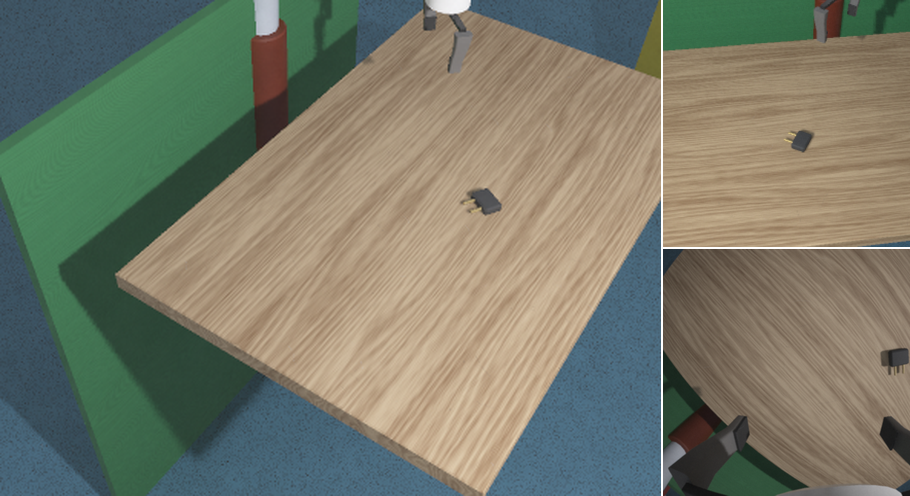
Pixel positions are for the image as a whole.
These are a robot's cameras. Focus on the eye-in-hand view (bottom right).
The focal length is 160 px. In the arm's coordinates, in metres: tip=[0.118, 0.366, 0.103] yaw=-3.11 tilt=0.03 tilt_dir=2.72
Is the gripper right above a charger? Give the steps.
Charger: at (899, 358)
Where the gripper would land: (808, 373)
Gap right in the picture ≈ 0.159 m
Gap up in the picture ≈ 0.031 m
Picture right, in the arm's axes = (cos(yaw), sin(yaw)) = (cos(-3.11), sin(-3.11)) = (-1.000, -0.032)
Picture up, in the arm's axes = (-sin(yaw), cos(yaw)) = (0.032, -1.000)
Move = gap right × picture right + gap up × picture up = 0.159 × (-1.000, -0.032) + 0.031 × (0.032, -1.000) = (-0.158, -0.036) m
New position = tip + move = (0.118, 0.366) + (-0.158, -0.036) = (-0.040, 0.330) m
Length of the move = √((-0.158)² + (-0.036)²) = 0.162 m
Lined up (within 0.02 m)? 0.162 ≥ 0.02, so no
